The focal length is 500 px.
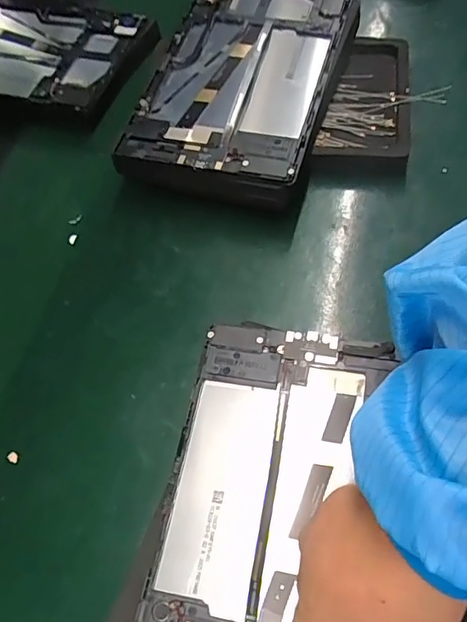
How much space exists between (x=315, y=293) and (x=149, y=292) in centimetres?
13.1

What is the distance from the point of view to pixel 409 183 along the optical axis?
0.422 metres

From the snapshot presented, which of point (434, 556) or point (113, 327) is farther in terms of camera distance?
point (113, 327)

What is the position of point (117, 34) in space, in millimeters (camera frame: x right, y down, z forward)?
(-122, -296, 555)

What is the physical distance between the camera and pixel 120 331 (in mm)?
388

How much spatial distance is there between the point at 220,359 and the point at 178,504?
9.8 centimetres

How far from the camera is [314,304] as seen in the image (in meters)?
0.379

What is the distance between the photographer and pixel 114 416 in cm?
35.3

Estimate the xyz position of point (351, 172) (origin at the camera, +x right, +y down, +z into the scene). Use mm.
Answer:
(103, -119, 431)

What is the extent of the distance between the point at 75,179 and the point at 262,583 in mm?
392

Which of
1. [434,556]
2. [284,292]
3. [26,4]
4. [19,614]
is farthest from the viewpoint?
[26,4]

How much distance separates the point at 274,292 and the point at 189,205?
11.3 cm

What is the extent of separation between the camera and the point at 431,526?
178 millimetres

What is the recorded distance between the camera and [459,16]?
0.529 m

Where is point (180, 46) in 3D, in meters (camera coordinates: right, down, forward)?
(-0.048, -0.244, 0.474)

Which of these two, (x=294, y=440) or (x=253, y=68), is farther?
(x=253, y=68)

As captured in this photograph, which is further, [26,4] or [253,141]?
[26,4]

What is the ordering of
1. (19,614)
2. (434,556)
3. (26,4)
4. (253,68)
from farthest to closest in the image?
(26,4), (253,68), (19,614), (434,556)

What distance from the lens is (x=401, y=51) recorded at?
1.572 feet

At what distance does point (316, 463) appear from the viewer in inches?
12.08

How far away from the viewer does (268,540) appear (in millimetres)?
290

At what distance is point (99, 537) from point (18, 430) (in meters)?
0.099

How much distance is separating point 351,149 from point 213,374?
0.229 meters
